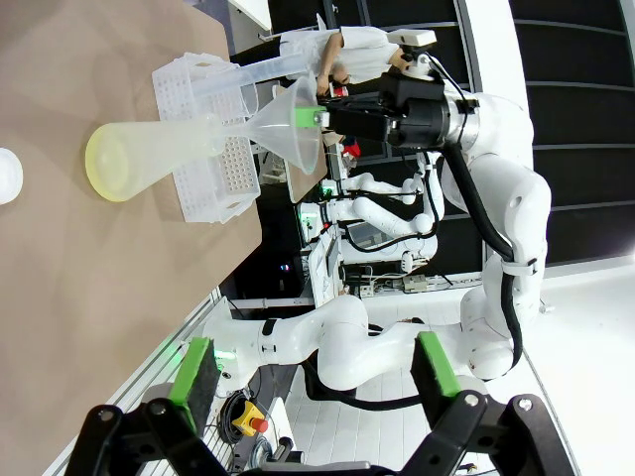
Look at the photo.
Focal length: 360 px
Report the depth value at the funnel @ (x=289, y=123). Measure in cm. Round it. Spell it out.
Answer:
Thirty-six centimetres.
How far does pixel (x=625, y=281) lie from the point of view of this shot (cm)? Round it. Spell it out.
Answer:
Three hundred sixty-one centimetres.
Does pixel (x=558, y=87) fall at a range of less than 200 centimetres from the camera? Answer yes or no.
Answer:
No.
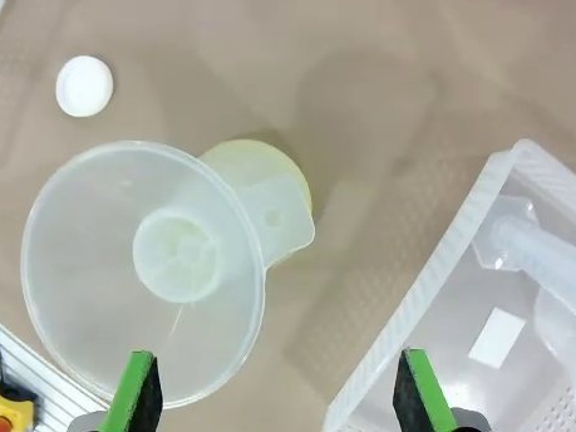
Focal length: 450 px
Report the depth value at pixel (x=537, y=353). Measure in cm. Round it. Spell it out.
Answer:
Thirty-six centimetres.
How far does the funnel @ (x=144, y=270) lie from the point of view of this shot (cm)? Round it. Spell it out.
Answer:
Twenty-one centimetres.
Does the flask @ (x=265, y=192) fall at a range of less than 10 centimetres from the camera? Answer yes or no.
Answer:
No.
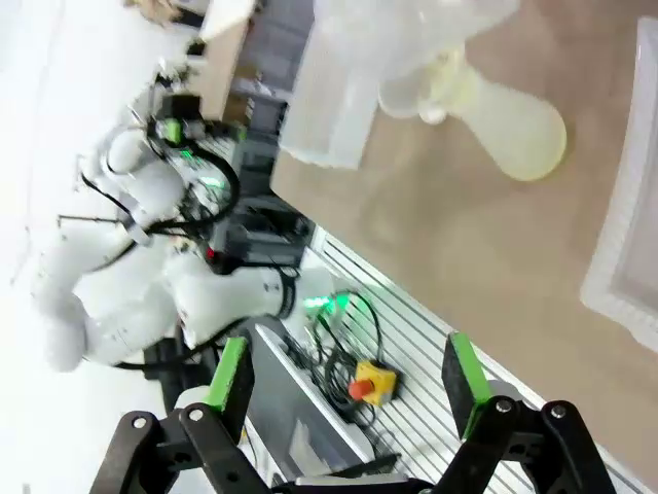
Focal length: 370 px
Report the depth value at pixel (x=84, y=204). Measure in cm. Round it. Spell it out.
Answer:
Three hundred thirteen centimetres.
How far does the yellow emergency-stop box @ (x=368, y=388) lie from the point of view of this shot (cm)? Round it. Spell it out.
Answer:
Seventy centimetres.
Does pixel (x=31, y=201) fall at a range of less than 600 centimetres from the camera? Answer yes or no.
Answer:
Yes.
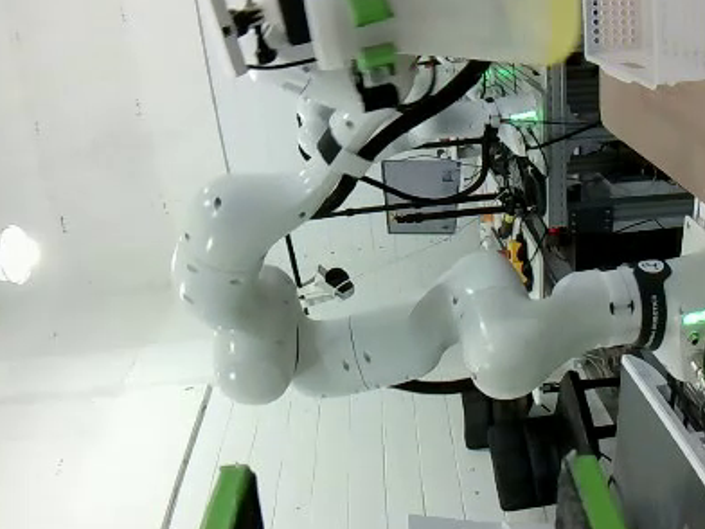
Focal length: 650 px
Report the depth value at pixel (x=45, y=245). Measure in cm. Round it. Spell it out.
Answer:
Four hundred nine centimetres.
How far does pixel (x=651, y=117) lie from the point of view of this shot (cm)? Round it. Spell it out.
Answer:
Seventy-four centimetres.
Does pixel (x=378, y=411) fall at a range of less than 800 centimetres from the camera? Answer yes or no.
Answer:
Yes.
